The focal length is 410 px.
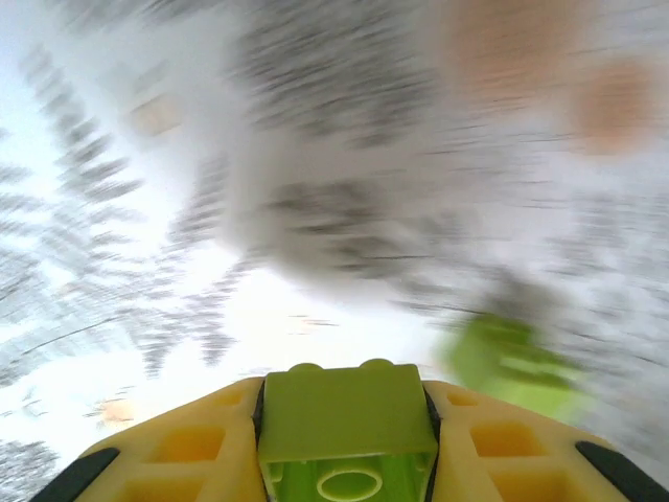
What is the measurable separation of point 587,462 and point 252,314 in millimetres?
96

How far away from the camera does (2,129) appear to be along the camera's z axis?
0.310ft

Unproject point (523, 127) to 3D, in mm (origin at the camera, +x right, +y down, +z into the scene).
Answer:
(53, -36, 117)

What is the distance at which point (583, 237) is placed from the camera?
0.139 metres

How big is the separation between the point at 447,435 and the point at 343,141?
7.6 cm

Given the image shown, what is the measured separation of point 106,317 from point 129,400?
0.034 meters

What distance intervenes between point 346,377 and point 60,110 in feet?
0.294

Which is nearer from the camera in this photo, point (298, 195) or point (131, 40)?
point (131, 40)

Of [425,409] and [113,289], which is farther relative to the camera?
[113,289]

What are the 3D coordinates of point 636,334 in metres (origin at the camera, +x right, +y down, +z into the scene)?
(0.123, 0.034, 0.166)

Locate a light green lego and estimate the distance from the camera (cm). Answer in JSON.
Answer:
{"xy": [344, 424], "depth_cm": 7.2}

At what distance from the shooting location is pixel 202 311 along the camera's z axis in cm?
12.6

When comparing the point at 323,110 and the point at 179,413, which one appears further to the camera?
the point at 323,110

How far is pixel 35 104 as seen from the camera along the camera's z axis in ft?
0.306

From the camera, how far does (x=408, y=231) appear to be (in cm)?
12.6

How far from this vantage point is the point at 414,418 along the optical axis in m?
0.073

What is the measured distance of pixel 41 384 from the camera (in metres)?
0.128

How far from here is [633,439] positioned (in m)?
0.202
